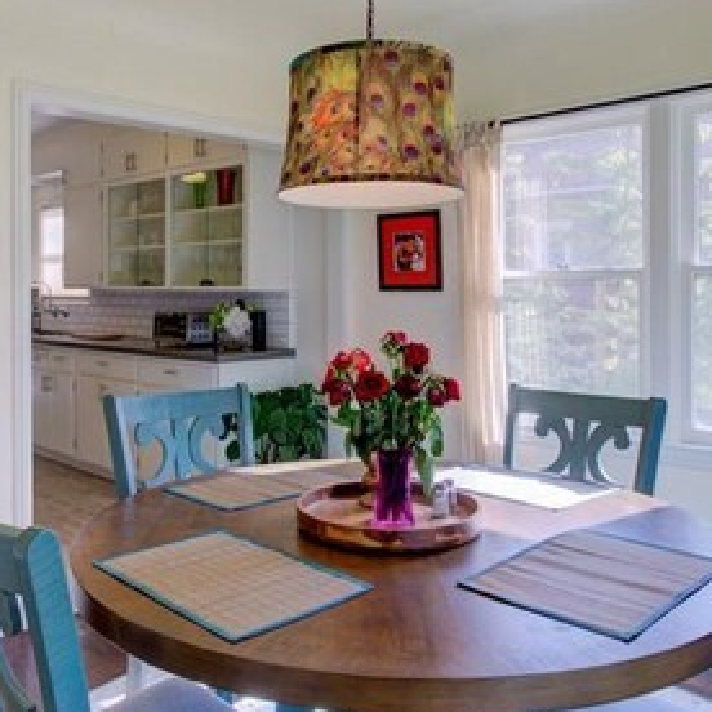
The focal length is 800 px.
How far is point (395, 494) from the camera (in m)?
1.596
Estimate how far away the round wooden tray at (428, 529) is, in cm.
158.5
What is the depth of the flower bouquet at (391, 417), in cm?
158.8
